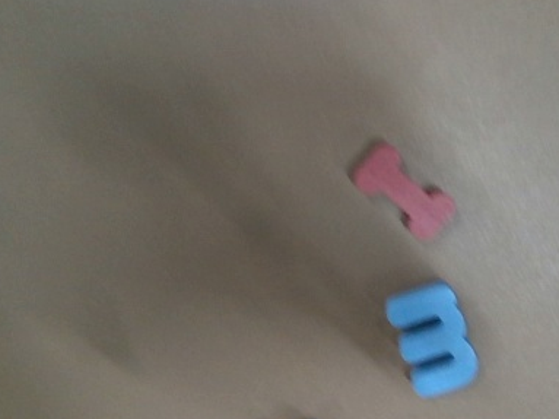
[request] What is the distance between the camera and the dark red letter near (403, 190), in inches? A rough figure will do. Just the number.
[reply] 7
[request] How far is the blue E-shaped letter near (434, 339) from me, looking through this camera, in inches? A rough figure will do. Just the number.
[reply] 8
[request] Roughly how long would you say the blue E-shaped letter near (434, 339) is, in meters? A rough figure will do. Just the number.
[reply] 0.04
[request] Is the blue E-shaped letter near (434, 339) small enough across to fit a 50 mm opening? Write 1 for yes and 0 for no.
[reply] 1
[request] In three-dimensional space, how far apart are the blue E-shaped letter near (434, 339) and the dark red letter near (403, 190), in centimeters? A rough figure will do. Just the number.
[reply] 5
